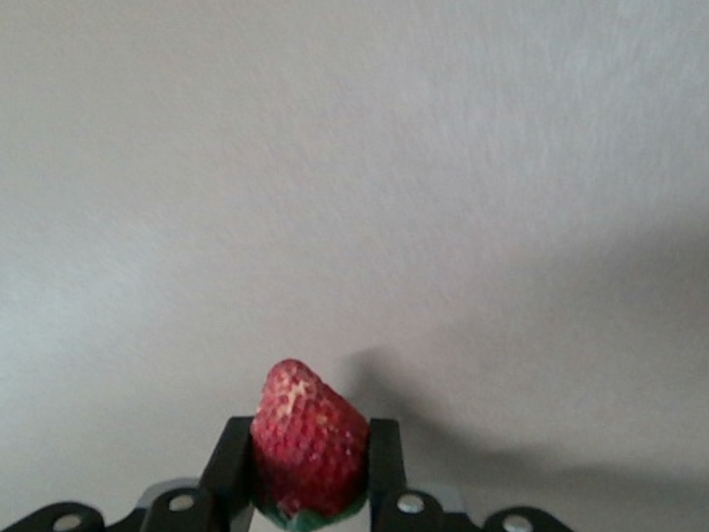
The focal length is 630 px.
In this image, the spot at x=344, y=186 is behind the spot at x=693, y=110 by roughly 4.4 centimeters.
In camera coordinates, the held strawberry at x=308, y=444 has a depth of 14.1 centimeters.
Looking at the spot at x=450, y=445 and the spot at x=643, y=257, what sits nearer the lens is the spot at x=643, y=257.
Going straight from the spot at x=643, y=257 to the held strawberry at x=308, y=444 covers 8.4 centimeters.
